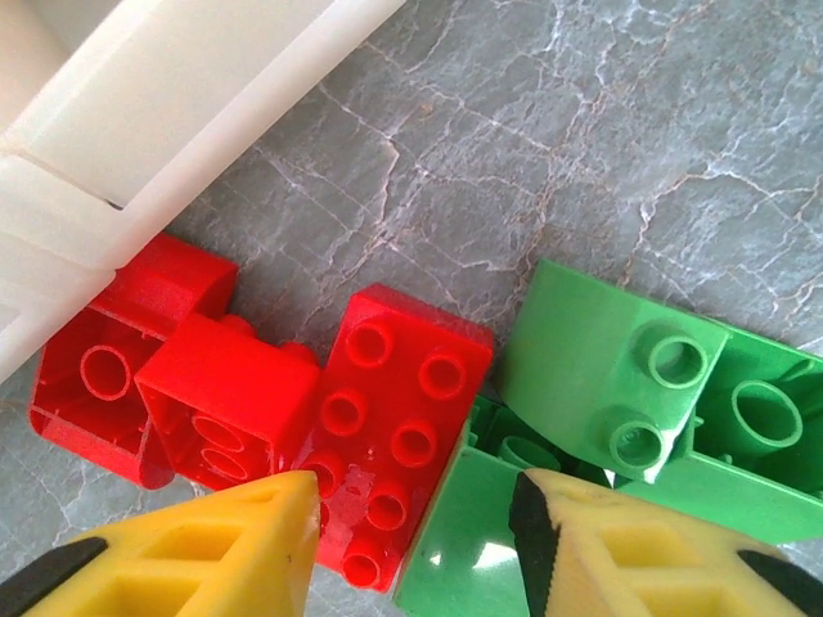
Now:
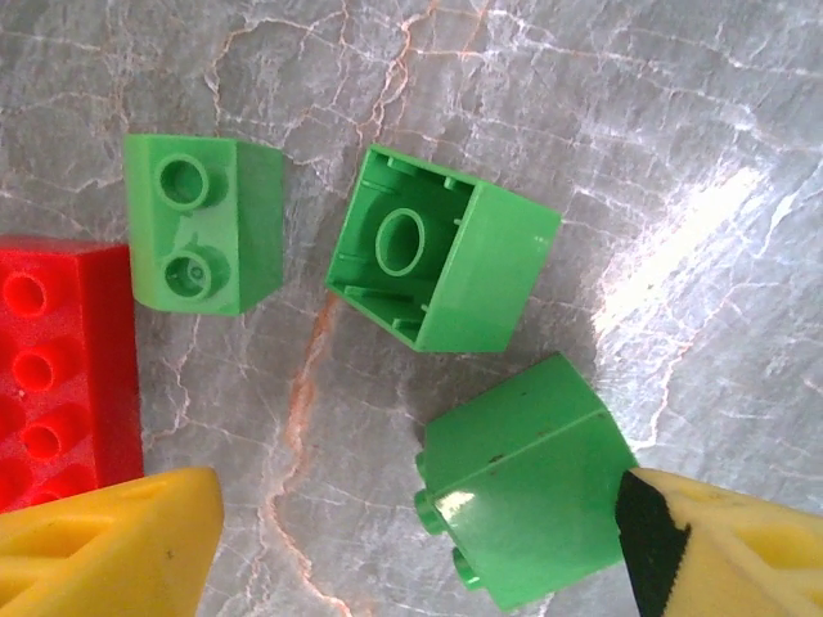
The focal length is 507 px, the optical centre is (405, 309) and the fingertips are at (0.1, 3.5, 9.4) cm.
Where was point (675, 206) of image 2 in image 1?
out of view
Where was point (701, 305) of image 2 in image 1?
out of view
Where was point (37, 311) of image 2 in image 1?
[445, 394]
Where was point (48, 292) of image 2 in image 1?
[464, 381]
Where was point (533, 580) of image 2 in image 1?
out of view
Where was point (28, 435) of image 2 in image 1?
[378, 501]
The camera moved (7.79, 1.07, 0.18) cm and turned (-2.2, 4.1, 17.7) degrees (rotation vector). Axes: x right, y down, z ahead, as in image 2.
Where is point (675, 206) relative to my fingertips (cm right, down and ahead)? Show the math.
In image 1: out of view, so can't triangulate
Depth by eye ≈ 11.2 cm
Right of the camera = (x − centre x) × depth ÷ focal length = (675 − 405) × 11.2 ÷ 507 = 6.0 cm
Down from the camera = (y − centre y) × depth ÷ focal length = (206 − 309) × 11.2 ÷ 507 = -2.3 cm
From the fingertips = (right, down, depth) − fingertips = (6.0, -2.3, 11.2) − (0.1, 3.5, 9.4) = (5.9, -5.8, 1.8) cm
Would the fingertips close on that exact spot? no
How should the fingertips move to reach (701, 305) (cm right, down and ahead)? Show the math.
In image 1: out of view, so can't triangulate
Depth by eye ≈ 11.7 cm
Right of the camera = (x − centre x) × depth ÷ focal length = (701 − 405) × 11.7 ÷ 507 = 6.8 cm
Down from the camera = (y − centre y) × depth ÷ focal length = (305 − 309) × 11.7 ÷ 507 = -0.1 cm
From the fingertips = (right, down, depth) − fingertips = (6.8, -0.1, 11.7) − (0.1, 3.5, 9.4) = (6.7, -3.6, 2.3) cm
Would the fingertips close on that exact spot? no
